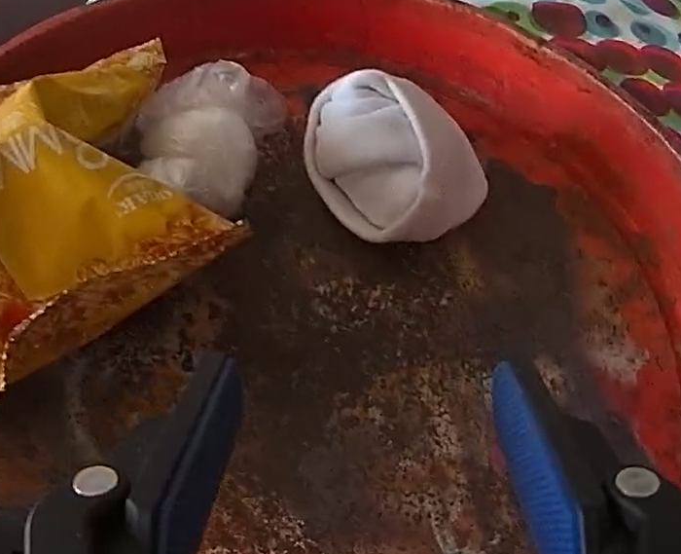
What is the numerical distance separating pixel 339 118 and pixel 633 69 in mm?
197

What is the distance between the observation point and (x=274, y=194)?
221 millimetres

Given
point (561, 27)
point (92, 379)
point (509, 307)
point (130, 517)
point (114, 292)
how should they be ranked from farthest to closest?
point (561, 27)
point (509, 307)
point (92, 379)
point (114, 292)
point (130, 517)

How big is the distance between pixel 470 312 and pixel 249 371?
0.076 meters

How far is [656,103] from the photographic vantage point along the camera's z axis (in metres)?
0.270

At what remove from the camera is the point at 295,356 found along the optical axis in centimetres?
18.8

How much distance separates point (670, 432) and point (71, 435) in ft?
0.635

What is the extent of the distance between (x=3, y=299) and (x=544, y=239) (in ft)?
0.607

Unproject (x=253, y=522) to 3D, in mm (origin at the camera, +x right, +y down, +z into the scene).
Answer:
(-25, 70, 160)

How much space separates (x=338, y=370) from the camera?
0.611 feet

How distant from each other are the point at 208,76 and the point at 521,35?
0.429 ft

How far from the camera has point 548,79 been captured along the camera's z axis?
23.1 centimetres

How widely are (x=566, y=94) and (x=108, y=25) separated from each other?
19.8cm

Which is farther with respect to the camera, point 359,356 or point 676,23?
point 676,23

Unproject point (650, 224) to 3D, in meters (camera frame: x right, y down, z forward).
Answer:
(0.123, -0.018, 0.214)

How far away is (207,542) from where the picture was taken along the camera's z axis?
15.5 centimetres

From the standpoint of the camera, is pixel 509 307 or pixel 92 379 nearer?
pixel 92 379

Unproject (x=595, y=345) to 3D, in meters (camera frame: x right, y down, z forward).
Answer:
(0.088, 0.025, 0.195)

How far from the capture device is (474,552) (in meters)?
0.157

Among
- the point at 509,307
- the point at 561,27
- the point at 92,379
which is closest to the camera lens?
the point at 92,379

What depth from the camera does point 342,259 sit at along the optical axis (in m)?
0.208

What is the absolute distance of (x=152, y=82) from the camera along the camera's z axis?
196mm

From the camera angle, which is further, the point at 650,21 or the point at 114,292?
the point at 650,21
